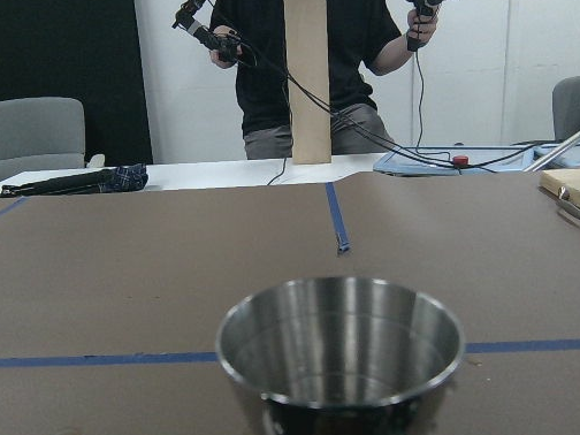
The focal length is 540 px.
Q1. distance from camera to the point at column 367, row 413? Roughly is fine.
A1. 0.1m

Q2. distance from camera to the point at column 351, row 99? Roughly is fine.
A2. 1.6m

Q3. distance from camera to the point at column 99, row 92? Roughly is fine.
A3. 2.4m

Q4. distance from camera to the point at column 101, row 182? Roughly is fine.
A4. 1.0m

